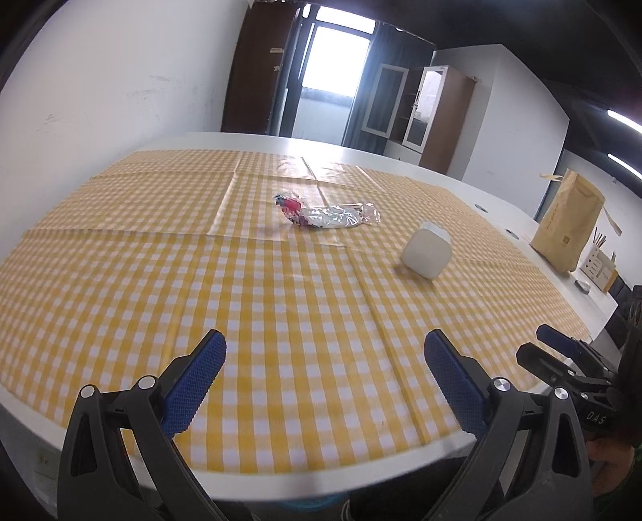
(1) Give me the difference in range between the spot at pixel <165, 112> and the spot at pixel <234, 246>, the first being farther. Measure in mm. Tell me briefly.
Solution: 502 millimetres farther.
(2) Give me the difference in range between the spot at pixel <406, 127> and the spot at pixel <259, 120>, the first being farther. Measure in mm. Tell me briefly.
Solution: 592 millimetres farther.
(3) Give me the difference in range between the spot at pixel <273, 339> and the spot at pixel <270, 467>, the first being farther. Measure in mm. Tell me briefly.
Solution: 85 millimetres farther.
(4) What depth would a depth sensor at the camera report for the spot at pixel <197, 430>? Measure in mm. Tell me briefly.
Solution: Close to 121 millimetres.
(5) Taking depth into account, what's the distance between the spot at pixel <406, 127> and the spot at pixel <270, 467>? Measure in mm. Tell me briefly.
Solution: I get 3249 millimetres.
